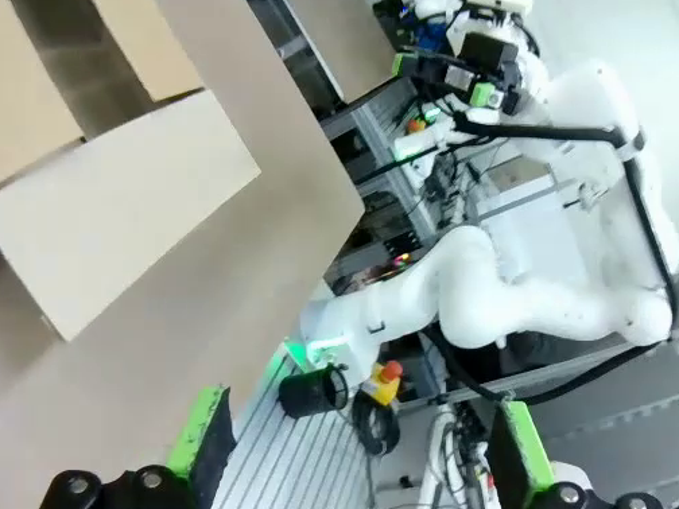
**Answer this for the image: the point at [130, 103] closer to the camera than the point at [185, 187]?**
No.

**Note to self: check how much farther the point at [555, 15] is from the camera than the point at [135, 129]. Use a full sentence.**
Relative to the camera, the point at [555, 15] is deeper than the point at [135, 129] by 209.1 cm.

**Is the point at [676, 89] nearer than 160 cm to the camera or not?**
No.

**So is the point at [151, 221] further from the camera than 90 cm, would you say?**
No.

